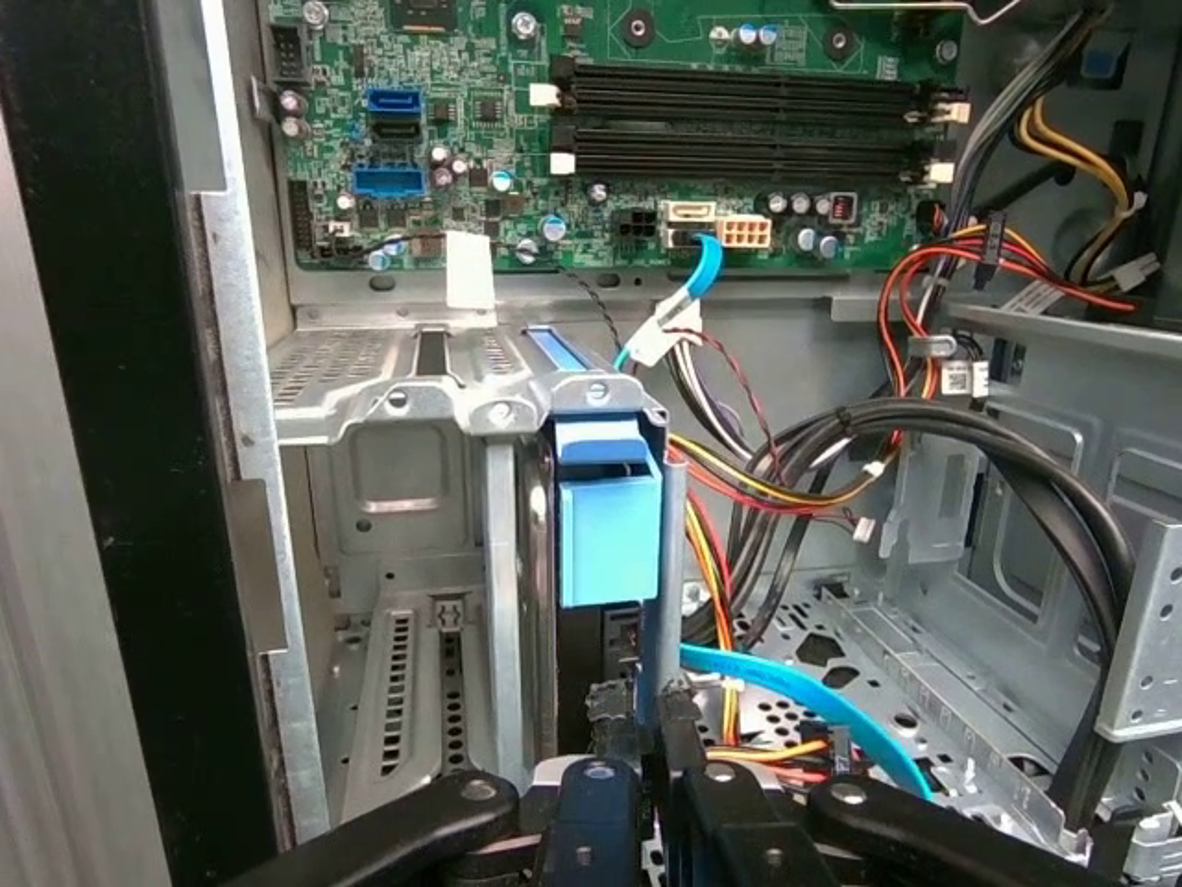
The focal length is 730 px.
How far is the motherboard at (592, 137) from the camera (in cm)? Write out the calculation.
Actual span ≈ 23.9 cm
Opposite edges: (276, 137), (953, 137)
Span in pixels = 953 - 276 = 677 px
Distance = focal length × actual span / span in pixels = 730 × 23.9 / 677 = 25.8 cm
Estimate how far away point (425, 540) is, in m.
0.304
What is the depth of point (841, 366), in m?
0.319
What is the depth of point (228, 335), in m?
0.112
